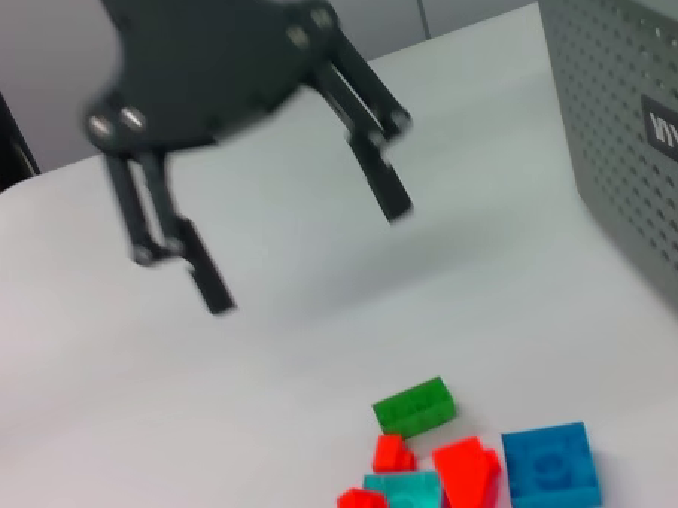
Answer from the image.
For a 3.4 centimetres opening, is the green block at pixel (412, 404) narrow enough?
Yep.
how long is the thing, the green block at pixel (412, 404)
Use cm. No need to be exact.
3 centimetres.
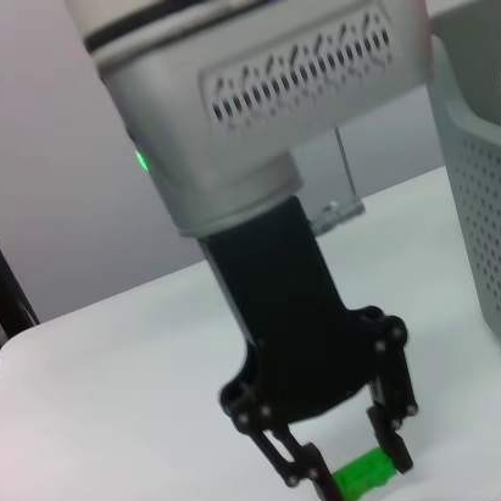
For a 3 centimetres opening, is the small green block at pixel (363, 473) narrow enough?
Yep.
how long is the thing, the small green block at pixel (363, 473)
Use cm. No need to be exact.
3 centimetres.
